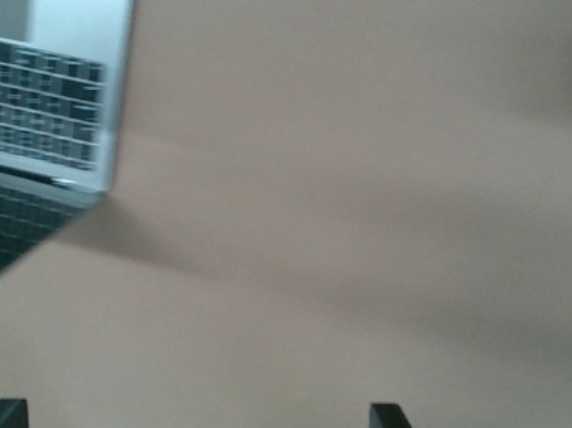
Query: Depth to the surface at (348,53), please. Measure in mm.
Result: 486 millimeters
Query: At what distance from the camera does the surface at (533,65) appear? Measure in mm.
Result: 483 millimeters
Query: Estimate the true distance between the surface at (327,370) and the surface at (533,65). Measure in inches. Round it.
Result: 13 inches
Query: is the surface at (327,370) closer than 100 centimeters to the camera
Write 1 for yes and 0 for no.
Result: 1
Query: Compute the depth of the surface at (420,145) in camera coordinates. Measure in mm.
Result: 509 millimeters
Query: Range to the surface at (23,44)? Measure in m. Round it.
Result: 0.49 meters
